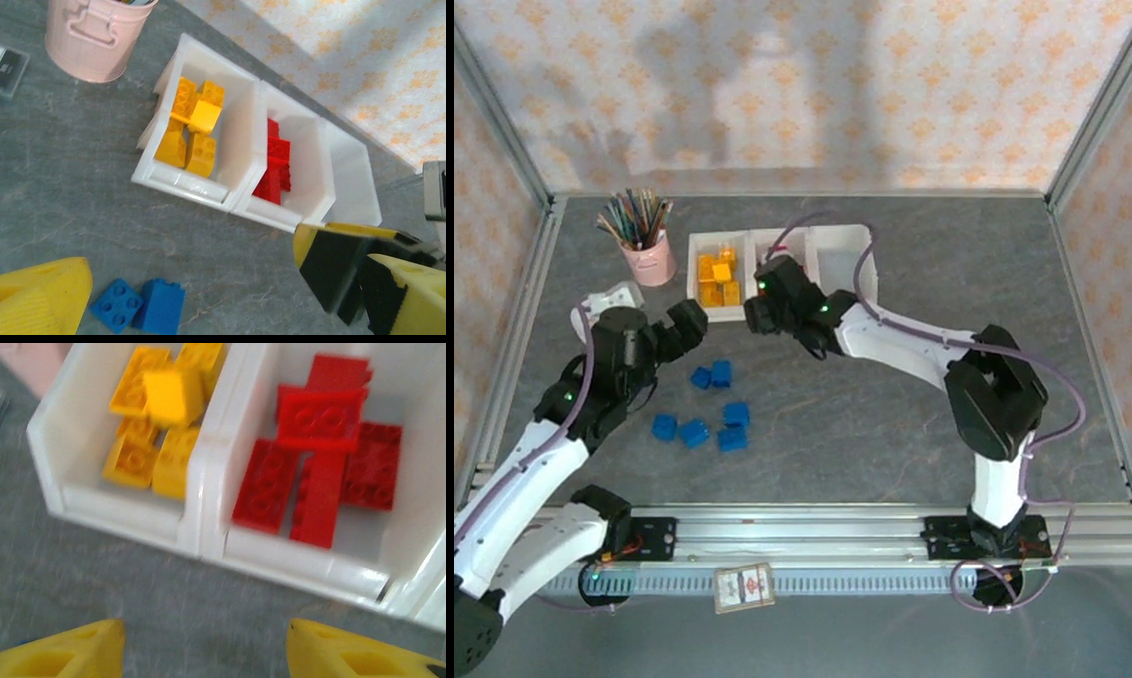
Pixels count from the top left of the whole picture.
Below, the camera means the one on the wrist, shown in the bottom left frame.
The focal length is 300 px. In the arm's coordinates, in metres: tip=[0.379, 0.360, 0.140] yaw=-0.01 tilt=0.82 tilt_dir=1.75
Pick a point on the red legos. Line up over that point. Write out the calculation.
Red legos: pixel (320, 466)
Where the gripper would land: (240, 632)
Error right in the image ≈ 0.059 m
Error up in the image ≈ 0.100 m
Image right, in the arm's axes = (cos(yaw), sin(yaw)) = (cos(-0.01), sin(-0.01)) = (1.000, -0.010)
Image up, in the arm's axes = (-sin(yaw), cos(yaw)) = (0.010, 1.000)
Move = error right * image right + error up * image up = 0.059 * (1.000, -0.010) + 0.100 * (0.010, 1.000) = (0.060, 0.099) m
Target = tip + move = (0.379, 0.360) + (0.060, 0.099) = (0.439, 0.459) m
Length of the move = sqrt(0.060^2 + 0.099^2) = 0.116 m
Already lined up (within 0.02 m)? 0.116 >= 0.02, so no
